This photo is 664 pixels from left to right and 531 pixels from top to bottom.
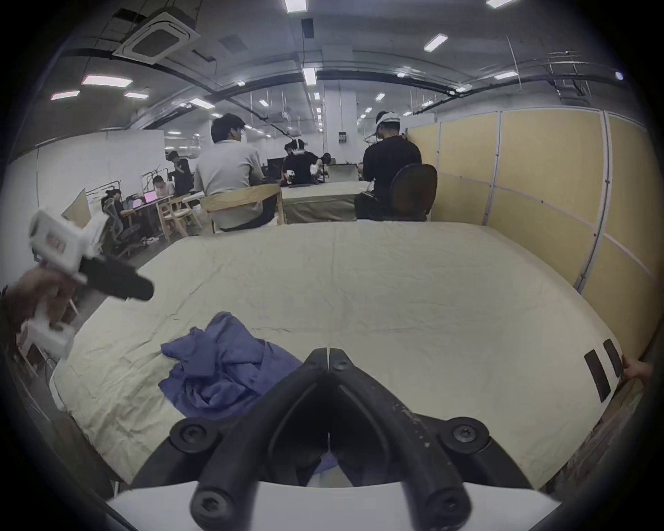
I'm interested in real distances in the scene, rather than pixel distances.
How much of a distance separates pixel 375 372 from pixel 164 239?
13.192 feet

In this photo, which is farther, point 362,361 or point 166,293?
point 166,293

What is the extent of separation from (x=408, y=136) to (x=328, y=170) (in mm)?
3401

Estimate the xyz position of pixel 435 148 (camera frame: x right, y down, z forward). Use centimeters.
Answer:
(126.9, -145.4, 192.0)

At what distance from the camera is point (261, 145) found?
21.612 ft

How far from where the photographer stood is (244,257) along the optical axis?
71.2 centimetres

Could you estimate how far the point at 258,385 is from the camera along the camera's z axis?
0.279 meters

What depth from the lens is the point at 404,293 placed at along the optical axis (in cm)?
48.0

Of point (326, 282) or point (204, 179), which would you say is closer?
point (326, 282)

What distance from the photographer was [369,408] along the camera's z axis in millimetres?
63

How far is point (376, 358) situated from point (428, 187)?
1315 millimetres

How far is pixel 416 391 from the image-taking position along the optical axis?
25.6 cm

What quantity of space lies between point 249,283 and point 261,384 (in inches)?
13.31

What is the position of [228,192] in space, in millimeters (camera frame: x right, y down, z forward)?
(-569, -406, 937)

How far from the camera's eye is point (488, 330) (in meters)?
0.334

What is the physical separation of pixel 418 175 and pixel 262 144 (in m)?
7.677

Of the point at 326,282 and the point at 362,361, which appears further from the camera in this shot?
the point at 326,282

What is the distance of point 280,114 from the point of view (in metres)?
5.945

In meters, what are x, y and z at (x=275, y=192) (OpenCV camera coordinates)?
(-0.347, -0.448, 1.107)

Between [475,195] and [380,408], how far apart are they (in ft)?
6.500

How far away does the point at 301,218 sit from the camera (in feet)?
6.251

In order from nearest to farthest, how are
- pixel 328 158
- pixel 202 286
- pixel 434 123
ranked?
1. pixel 202 286
2. pixel 434 123
3. pixel 328 158

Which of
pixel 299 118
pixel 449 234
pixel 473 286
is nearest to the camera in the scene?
pixel 473 286
